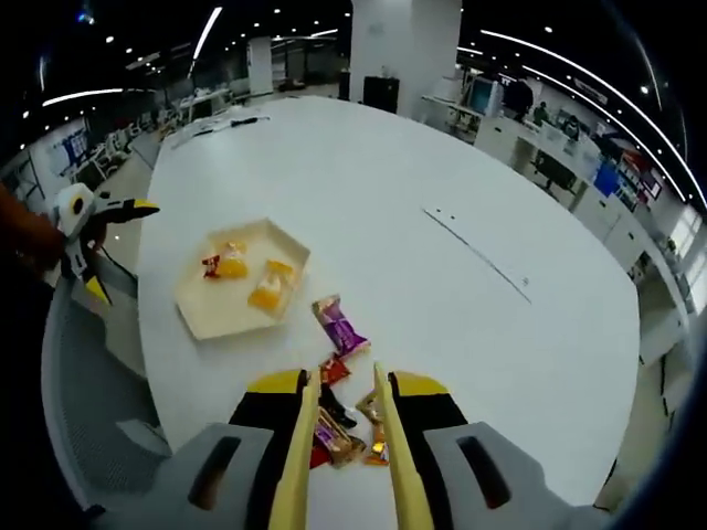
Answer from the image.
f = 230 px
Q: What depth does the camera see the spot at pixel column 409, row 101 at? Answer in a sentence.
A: It's about 217.6 centimetres away.
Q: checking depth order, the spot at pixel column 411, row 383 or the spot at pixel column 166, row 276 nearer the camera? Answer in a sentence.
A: That would be the spot at pixel column 411, row 383.
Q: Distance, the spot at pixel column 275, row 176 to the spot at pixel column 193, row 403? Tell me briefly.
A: Somewhere around 51.8 centimetres.
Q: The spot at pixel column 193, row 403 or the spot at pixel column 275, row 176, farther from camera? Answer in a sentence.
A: The spot at pixel column 275, row 176 lies farther out.
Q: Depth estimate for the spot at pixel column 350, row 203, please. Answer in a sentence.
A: It's 46.0 centimetres away.
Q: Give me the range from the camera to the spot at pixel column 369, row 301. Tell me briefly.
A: Maybe 31.5 centimetres.
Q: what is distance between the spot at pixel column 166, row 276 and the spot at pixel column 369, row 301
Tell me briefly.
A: roughly 35.9 centimetres
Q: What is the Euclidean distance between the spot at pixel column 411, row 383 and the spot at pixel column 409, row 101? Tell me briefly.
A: Estimated: 300.5 centimetres.
